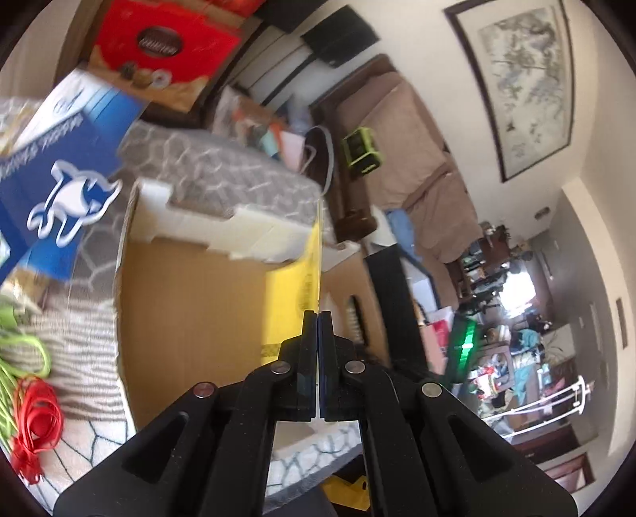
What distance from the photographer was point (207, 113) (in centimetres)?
53.6

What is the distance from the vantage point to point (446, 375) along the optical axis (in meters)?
0.169

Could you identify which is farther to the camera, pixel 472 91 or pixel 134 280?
pixel 472 91

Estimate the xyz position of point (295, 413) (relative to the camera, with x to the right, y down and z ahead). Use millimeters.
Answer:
(-6, 48, 65)

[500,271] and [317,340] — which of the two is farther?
[500,271]

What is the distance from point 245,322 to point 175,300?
68 mm

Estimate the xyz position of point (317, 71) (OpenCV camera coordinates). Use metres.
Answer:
(0.006, -0.784, 0.826)

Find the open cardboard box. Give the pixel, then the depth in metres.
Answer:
(191,310), 0.177 metres

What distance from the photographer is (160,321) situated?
154 mm

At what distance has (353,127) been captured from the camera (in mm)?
859

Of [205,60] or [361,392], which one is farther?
[205,60]

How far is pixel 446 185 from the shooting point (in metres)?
1.270

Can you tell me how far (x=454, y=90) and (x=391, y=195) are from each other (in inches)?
28.68

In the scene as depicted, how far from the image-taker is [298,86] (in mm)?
882

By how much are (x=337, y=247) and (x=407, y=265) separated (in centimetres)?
28.4

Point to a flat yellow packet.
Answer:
(306, 275)

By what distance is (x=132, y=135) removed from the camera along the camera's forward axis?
181mm

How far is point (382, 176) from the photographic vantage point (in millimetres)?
963

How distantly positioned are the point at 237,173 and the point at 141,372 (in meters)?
0.246
